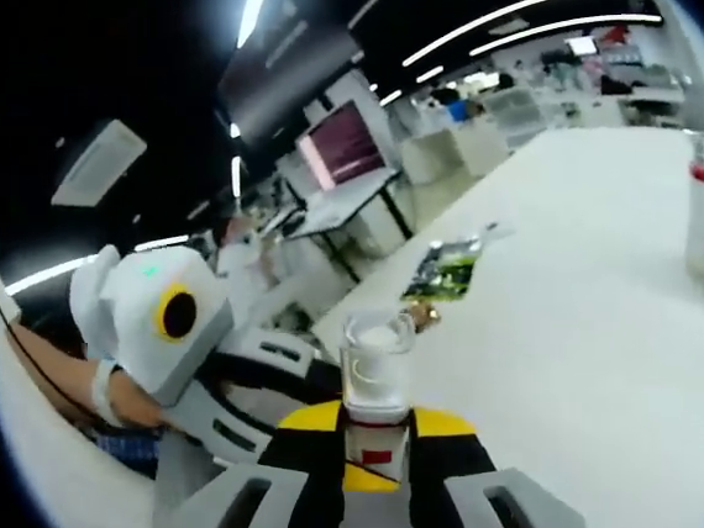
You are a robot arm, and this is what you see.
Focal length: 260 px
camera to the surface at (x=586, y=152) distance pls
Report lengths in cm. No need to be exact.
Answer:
The camera is 46 cm from the surface at (x=586, y=152).
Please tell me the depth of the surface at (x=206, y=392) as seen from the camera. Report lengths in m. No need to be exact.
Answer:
Roughly 0.11 m from the viewpoint.
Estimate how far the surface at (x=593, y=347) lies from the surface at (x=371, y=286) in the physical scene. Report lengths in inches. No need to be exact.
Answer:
About 16 in apart.
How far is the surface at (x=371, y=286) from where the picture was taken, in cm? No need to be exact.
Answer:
Around 51 cm.
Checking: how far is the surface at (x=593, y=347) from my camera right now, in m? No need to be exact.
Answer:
That's 0.16 m.
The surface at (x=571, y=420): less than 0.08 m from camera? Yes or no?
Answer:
no
